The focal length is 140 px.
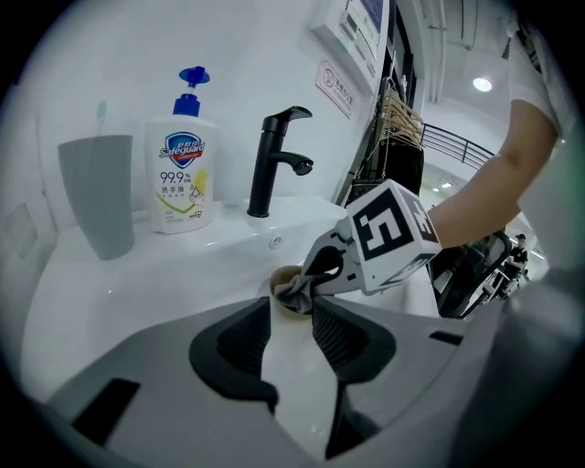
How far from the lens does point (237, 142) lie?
9.99 inches

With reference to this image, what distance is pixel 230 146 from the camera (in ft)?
0.817

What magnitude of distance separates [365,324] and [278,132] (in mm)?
259

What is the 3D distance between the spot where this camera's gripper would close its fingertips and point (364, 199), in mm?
110

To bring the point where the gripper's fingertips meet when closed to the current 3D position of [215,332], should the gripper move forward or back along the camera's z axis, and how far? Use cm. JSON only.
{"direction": "back", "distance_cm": 6.0}

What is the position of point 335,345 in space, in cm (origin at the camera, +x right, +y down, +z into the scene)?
(2.6, 7.1, 7.0)

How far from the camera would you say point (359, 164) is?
24.06 inches

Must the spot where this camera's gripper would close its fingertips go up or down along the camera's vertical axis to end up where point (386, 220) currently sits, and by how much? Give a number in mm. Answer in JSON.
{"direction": "up", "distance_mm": 63}

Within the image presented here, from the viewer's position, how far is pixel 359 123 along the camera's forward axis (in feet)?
1.718

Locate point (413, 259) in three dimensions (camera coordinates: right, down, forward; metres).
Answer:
(0.088, 0.020, 0.080)

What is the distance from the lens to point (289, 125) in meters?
0.320

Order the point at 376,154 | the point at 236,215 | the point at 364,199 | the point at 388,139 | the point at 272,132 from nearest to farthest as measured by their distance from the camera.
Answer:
the point at 364,199, the point at 272,132, the point at 236,215, the point at 376,154, the point at 388,139

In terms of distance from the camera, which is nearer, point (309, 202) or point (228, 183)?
point (228, 183)

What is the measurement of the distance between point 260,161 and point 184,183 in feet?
0.423

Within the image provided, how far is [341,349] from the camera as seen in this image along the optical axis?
0.064 meters

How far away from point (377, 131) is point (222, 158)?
2.366 ft

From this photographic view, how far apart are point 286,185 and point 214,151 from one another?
0.285m

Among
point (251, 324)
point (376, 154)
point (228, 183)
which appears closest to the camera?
point (251, 324)

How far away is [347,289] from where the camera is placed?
0.542 ft

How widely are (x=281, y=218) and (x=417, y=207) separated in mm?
237

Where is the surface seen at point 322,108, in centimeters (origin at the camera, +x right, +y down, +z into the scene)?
(9.8, -40.8, 35.8)

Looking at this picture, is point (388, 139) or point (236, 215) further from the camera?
point (388, 139)

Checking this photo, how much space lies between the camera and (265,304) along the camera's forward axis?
0.298 ft

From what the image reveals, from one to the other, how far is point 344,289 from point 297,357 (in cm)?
12.5

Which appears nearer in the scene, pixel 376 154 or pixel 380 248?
pixel 380 248

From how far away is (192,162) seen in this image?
128mm

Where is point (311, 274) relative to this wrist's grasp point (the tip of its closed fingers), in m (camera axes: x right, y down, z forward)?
(0.023, 0.018, 0.114)
